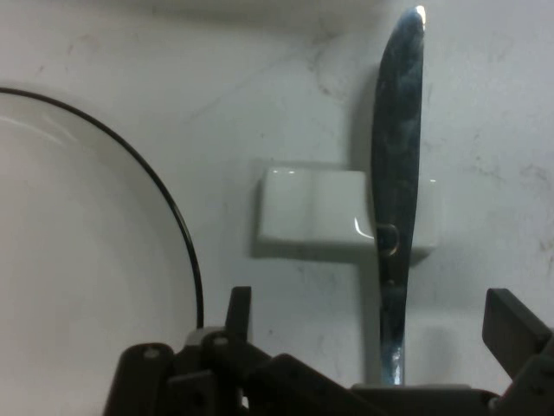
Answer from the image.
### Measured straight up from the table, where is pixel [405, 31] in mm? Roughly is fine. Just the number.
27

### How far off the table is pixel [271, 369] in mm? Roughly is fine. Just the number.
93

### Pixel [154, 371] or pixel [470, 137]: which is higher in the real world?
pixel [154, 371]

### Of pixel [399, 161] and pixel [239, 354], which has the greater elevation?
pixel [239, 354]

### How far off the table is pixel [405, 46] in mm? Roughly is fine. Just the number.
27

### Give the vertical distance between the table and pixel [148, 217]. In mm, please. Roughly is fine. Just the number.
0

